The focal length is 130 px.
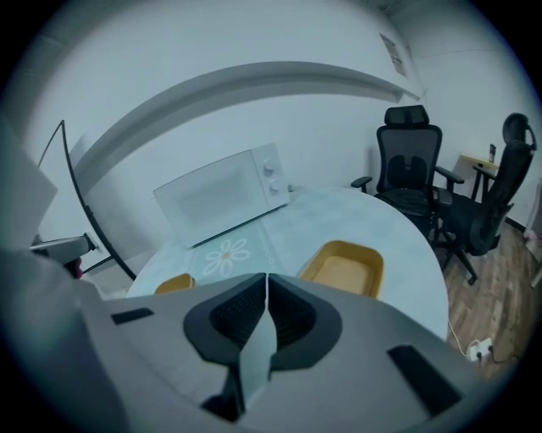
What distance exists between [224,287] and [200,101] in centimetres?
93.4

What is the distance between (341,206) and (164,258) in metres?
0.725

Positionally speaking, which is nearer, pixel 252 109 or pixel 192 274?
pixel 192 274

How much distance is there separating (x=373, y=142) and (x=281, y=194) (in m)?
1.227

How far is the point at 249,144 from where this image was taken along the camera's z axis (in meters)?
0.726

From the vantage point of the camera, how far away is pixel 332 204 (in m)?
0.436

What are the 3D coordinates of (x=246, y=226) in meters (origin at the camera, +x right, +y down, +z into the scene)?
(-0.091, 0.052, 0.481)

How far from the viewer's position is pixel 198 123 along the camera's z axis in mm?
601

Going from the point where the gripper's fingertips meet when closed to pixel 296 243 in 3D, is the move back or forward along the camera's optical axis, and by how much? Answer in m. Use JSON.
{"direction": "forward", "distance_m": 0.214}

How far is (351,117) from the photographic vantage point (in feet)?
2.690

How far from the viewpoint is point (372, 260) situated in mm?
183

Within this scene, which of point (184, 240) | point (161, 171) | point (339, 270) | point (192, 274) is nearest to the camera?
point (339, 270)

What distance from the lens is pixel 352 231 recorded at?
29.1 centimetres

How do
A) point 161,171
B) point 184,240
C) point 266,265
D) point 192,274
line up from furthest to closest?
point 161,171 → point 184,240 → point 192,274 → point 266,265

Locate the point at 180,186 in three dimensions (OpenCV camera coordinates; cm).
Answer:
(-28.7, -8.3, 35.5)

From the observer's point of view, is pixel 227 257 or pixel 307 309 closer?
pixel 307 309

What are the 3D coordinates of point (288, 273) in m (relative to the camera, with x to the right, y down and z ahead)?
(0.036, 0.127, 0.248)

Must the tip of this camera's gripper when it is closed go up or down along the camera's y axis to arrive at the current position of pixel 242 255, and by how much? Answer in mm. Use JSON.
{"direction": "down", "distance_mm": 67}

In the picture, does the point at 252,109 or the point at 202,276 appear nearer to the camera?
the point at 202,276

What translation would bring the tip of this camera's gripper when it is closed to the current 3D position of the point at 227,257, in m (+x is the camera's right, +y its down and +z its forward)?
(-0.119, 0.078, 0.243)

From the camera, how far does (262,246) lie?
1.155ft

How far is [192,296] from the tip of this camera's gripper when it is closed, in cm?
6.2

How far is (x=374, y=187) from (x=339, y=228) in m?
1.294

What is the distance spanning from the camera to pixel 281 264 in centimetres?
27.7

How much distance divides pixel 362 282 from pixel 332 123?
106.8 cm

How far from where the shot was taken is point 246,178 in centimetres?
42.8

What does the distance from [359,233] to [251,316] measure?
30.5 cm
